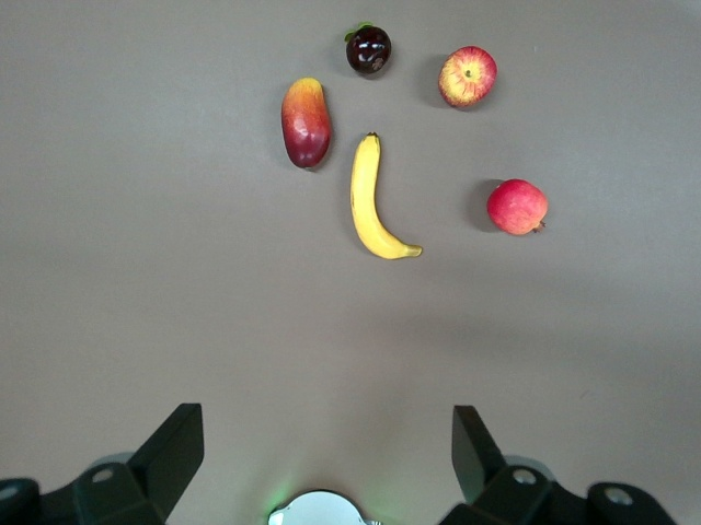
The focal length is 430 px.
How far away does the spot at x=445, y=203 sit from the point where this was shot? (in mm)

644

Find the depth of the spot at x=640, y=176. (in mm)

622

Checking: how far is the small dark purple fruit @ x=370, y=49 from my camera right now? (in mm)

560

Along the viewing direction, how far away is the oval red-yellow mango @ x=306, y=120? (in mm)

576

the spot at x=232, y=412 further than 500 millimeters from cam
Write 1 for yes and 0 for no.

1

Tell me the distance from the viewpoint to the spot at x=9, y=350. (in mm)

717

